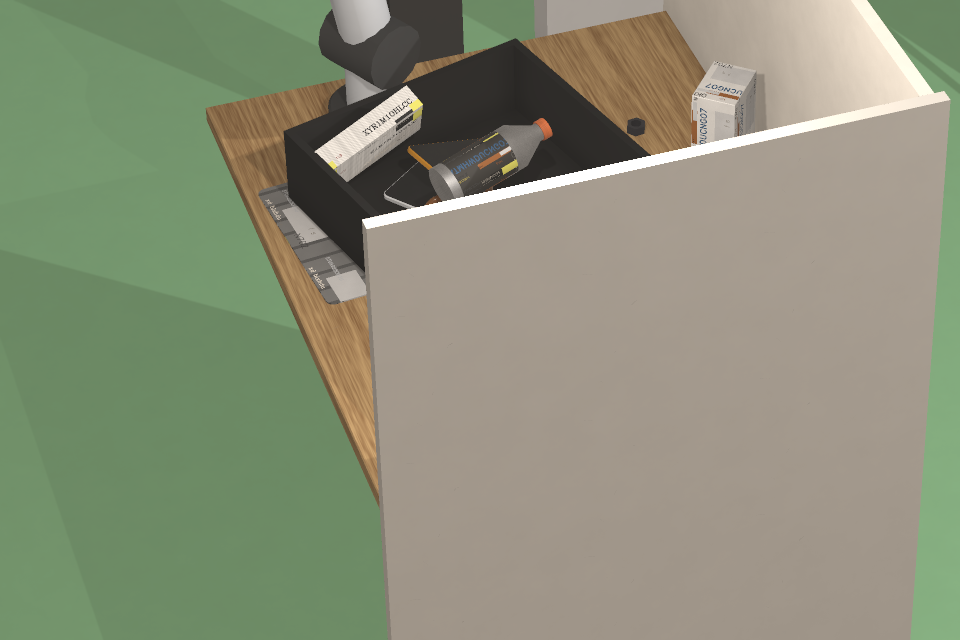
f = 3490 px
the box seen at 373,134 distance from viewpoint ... 499cm
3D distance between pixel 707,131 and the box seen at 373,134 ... 48cm
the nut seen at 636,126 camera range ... 520cm
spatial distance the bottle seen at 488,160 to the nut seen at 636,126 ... 38cm
